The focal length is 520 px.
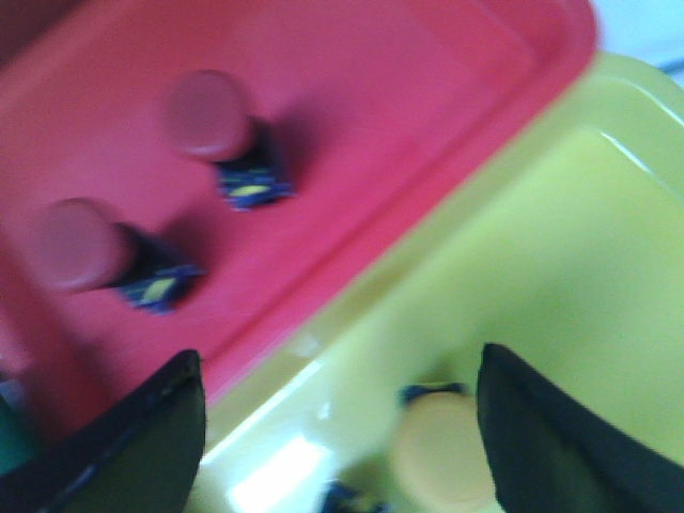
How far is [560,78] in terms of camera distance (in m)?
0.23

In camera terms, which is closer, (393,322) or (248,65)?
(393,322)

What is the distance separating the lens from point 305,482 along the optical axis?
0.25 meters

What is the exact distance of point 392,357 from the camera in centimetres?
25.6

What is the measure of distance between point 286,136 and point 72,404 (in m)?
0.17

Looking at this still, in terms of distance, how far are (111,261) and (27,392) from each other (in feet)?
0.23

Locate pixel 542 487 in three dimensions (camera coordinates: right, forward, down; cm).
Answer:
(3.3, 8.5, 3.9)

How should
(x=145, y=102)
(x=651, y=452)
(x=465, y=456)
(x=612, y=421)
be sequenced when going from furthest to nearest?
(x=145, y=102), (x=612, y=421), (x=465, y=456), (x=651, y=452)

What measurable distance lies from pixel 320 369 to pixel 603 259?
0.14 meters

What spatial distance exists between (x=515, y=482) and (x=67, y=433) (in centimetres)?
19.5

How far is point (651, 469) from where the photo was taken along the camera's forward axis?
69 millimetres

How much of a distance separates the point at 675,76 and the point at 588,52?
69mm

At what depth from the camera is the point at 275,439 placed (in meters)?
0.26

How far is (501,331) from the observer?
250 millimetres

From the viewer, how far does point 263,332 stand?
23.7cm

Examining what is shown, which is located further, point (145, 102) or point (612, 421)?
point (145, 102)

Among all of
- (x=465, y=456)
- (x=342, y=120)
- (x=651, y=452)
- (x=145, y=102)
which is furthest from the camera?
(x=145, y=102)

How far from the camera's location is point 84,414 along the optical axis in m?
0.24

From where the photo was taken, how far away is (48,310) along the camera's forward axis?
26.9 centimetres

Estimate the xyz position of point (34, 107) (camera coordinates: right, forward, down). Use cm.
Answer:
(-18.1, 31.6, -8.1)

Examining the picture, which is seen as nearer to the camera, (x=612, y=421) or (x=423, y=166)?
(x=612, y=421)

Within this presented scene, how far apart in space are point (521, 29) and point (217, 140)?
0.17 metres

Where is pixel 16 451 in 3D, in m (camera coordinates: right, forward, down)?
(-0.125, 0.206, 0.081)
